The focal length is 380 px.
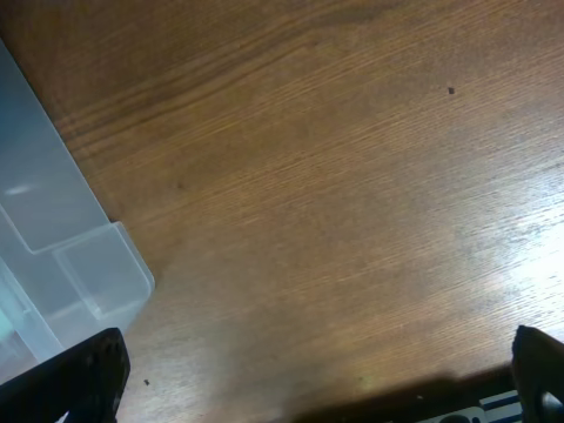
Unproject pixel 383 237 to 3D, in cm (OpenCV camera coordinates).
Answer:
(8.4, 2.2, 30.7)

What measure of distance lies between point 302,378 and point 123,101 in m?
0.288

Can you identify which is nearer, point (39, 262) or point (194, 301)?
point (39, 262)

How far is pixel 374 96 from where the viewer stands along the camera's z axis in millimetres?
278

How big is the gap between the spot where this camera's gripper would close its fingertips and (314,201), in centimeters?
21.8

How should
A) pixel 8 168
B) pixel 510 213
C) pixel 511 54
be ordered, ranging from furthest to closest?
pixel 8 168 → pixel 510 213 → pixel 511 54

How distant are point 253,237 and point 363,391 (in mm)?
181

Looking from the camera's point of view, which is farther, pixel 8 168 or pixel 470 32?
pixel 8 168

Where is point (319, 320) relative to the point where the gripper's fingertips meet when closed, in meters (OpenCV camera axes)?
(0.026, 0.062, 0.243)

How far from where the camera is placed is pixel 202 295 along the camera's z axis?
1.144ft

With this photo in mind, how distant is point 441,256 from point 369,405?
0.164m

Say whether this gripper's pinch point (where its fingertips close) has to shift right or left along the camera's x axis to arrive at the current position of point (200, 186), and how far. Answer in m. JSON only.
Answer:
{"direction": "left", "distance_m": 0.074}

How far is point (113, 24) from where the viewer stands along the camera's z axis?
0.294 m

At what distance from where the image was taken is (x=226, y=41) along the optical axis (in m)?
0.284

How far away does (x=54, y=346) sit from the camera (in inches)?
11.21

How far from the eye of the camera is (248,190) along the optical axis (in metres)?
0.314

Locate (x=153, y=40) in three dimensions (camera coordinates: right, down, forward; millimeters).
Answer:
(-96, -128, 293)

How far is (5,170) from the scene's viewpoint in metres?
0.341

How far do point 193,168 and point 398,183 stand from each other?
0.165 metres

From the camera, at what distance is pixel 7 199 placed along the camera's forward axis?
1.147ft

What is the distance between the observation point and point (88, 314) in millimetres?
342

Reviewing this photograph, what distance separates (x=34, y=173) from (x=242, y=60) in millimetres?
204

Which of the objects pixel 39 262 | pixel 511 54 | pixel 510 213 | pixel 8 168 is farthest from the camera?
pixel 8 168

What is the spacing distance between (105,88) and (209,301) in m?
0.196

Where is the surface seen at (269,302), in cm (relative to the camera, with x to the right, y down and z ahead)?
(-1.0, 8.1, 34.0)

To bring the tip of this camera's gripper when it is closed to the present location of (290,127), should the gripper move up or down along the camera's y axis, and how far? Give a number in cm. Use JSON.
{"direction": "up", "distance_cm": 9.9}

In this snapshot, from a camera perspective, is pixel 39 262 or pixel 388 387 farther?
pixel 388 387
